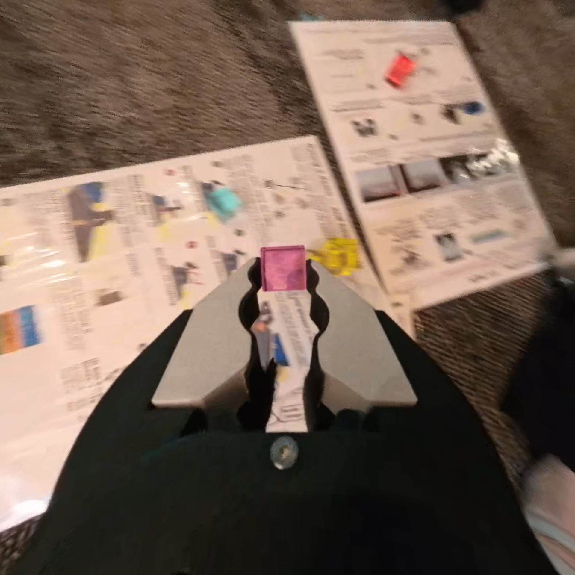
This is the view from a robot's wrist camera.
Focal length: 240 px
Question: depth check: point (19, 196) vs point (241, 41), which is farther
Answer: Point (241, 41).

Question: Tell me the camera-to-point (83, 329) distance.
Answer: 223mm.

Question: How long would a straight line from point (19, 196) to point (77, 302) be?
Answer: 122mm.

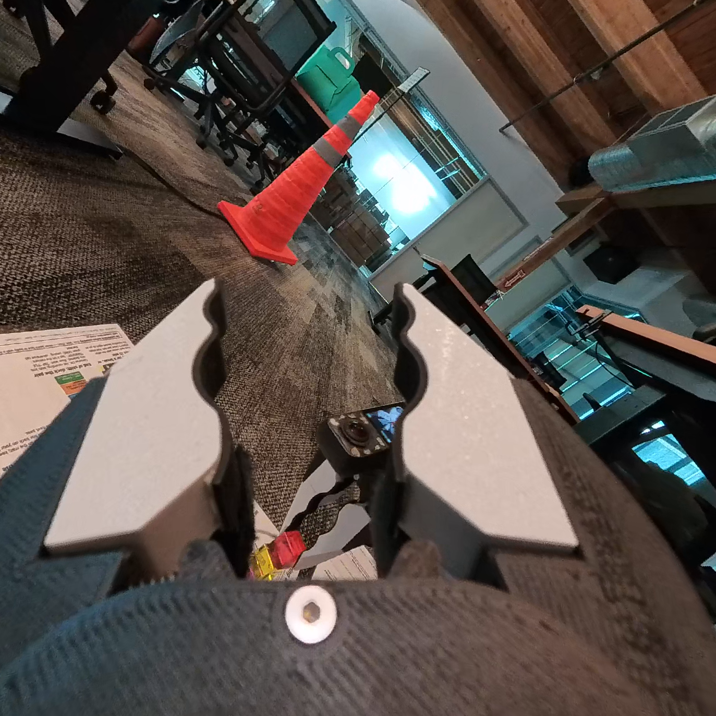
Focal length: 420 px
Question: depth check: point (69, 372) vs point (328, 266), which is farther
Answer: Point (328, 266).

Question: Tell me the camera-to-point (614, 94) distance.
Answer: 4698mm.

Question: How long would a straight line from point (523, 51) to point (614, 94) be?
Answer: 1092mm.

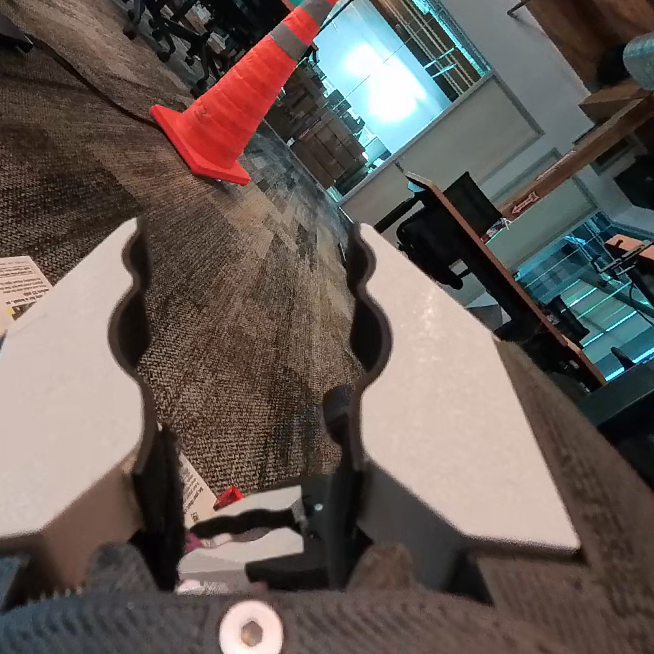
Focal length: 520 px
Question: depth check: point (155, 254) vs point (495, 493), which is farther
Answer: Point (155, 254).

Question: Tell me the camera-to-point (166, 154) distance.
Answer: 1409mm.

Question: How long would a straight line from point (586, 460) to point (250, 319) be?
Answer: 1028mm.

